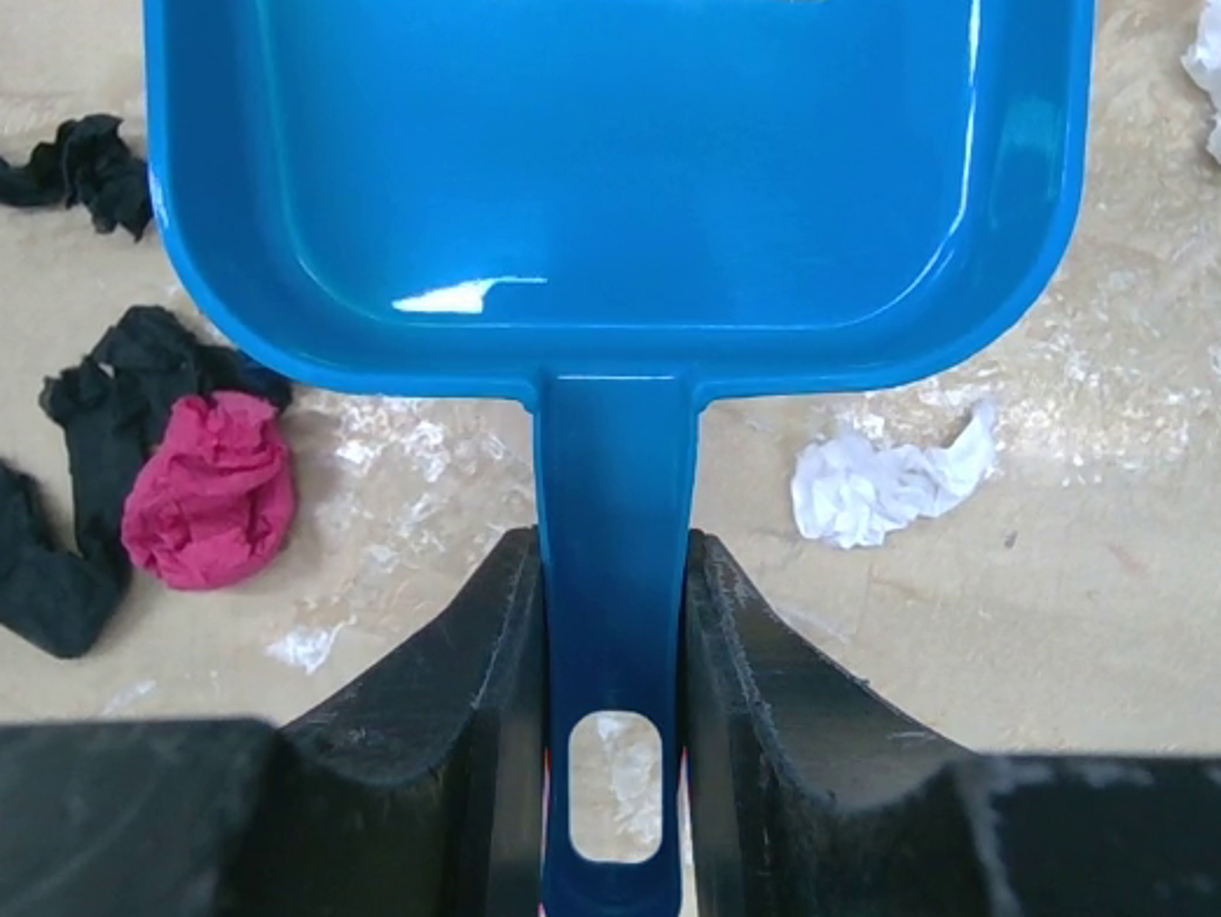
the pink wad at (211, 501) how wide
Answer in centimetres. The real-world width of the pink wad at (211, 501) is close to 5.0 centimetres.
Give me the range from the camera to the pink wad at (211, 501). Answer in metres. From where the picture was taken, the pink wad at (211, 501) is about 0.339 metres away.
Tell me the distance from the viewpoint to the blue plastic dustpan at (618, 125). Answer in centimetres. The blue plastic dustpan at (618, 125) lies at roughly 13.7 centimetres from the camera.
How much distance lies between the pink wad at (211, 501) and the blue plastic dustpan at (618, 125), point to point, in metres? The pink wad at (211, 501) and the blue plastic dustpan at (618, 125) are 0.253 metres apart.
